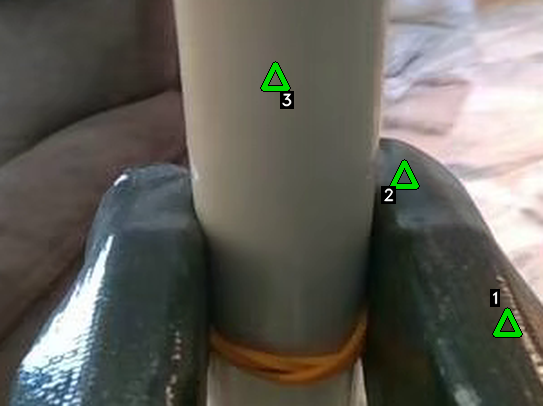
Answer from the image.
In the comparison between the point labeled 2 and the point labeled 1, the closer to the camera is the point labeled 1.
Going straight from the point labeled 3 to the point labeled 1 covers 3.0 cm.
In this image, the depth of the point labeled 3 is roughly 6.9 cm.
